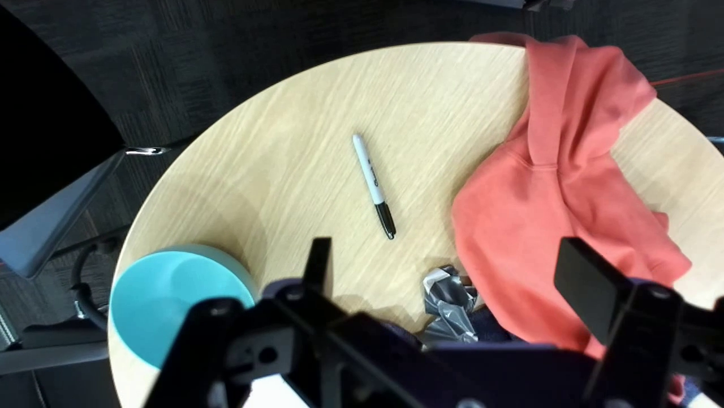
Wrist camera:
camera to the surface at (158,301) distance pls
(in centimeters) Approximately 53.5 centimeters.
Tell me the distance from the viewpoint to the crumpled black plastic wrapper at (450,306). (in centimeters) It's about 53.2 centimeters away.
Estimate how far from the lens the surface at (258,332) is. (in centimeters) Looks like 11.0 centimeters.
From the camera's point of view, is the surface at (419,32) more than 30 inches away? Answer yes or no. yes
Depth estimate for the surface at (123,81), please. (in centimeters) The depth is 114.6 centimeters.
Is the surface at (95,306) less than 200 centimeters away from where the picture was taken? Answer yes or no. yes
